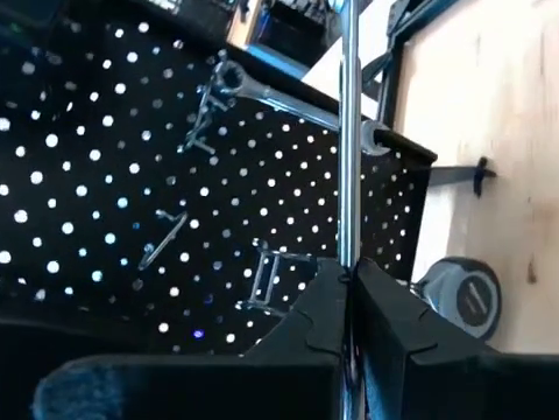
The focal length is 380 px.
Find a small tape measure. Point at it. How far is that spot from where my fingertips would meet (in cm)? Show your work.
Where the fingertips would meet: at (354, 279), depth ≈ 11.0 cm
Small tape measure: at (462, 296), depth ≈ 26.2 cm
Ahead = object depth - fingertip depth = 26.2 - 11.0 = 15.2 cm
Right of the fingertips ≈ 9.0 cm
Down from the fingertips ≈ 3.9 cm
Total distance = sqrt(ahead^2 + right^2 + down^2) = sqrt(15.2^2 + 9.0^2 + 3.9^2) = 18.1 cm
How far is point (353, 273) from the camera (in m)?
0.095
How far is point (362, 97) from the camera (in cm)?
60.3
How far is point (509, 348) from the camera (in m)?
0.288
